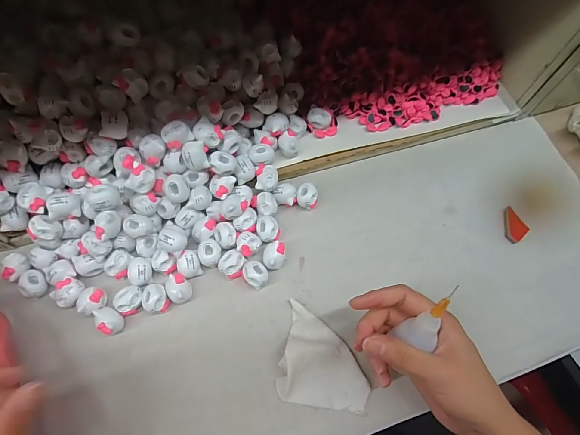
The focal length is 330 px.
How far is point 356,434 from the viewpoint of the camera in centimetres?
26.1

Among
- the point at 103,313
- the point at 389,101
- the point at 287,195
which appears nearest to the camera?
the point at 103,313

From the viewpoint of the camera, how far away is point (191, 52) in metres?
0.328

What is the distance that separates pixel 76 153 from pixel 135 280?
0.413ft

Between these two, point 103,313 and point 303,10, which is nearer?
point 103,313

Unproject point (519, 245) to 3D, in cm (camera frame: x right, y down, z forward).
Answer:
(22.8, 2.9, 33.6)

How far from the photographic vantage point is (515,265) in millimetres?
333

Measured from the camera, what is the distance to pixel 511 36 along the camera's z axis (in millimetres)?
381

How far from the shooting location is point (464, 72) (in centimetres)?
38.1

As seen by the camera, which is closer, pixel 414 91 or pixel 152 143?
pixel 152 143

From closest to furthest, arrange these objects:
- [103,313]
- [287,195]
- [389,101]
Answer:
[103,313] → [287,195] → [389,101]

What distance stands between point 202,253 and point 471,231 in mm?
270

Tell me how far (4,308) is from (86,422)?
5.31 inches

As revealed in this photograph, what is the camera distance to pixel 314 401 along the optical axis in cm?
26.9

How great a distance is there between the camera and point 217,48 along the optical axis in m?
0.340

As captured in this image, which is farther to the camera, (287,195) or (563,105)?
(563,105)

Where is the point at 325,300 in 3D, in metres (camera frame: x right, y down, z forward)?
(0.033, 0.078, 0.309)

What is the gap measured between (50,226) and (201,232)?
5.06 inches

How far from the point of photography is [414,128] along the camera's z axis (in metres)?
0.373

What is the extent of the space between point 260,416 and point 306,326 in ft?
0.267

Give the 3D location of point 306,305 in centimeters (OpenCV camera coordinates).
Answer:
(1.5, 8.3, 30.6)

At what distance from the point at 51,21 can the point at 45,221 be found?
0.679ft

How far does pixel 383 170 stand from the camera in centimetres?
37.2
